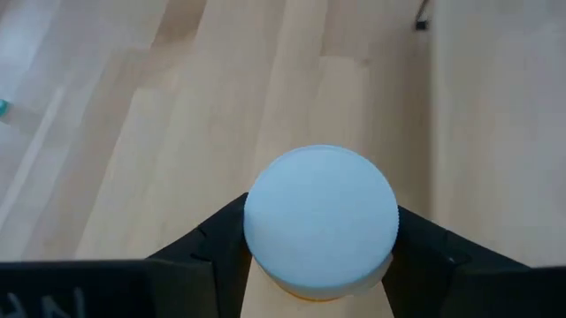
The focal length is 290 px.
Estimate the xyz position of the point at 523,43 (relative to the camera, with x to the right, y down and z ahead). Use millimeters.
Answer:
(185, -92, 221)

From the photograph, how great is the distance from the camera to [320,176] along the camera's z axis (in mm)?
86

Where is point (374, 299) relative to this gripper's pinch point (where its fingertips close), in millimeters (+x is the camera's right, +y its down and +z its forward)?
(57, 85, 105)

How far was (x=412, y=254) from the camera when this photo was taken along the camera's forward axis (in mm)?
75

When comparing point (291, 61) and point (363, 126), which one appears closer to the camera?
point (363, 126)

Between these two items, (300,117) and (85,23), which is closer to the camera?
(300,117)

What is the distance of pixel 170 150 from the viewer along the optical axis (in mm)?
273

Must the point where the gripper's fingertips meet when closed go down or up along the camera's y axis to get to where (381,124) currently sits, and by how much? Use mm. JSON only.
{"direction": "up", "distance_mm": 53}

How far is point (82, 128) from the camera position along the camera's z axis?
0.290 metres

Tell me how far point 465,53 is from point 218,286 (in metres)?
0.248

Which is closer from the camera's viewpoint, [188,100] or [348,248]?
[348,248]

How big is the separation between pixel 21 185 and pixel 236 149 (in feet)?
0.706

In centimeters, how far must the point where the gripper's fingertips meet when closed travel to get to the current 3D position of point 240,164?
16.1

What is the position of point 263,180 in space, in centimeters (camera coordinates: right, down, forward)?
(-0.7, 0.6, 8.7)

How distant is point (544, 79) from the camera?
21.0 centimetres

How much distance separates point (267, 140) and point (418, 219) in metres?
0.195

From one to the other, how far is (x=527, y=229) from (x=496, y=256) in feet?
0.520

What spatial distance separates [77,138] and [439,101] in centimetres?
33.5

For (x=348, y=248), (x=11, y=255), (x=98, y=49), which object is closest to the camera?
(x=348, y=248)

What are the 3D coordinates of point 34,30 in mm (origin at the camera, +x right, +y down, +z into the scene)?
(-305, -160, 343)

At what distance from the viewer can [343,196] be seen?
0.083 metres

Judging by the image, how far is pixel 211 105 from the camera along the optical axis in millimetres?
284

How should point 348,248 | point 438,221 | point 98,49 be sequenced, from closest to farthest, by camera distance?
point 348,248 → point 438,221 → point 98,49

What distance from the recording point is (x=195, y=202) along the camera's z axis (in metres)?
0.254

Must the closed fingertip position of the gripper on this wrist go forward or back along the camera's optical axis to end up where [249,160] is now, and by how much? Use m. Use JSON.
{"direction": "forward", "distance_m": 0.152}

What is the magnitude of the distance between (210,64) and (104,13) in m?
0.164

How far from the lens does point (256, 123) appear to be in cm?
27.3
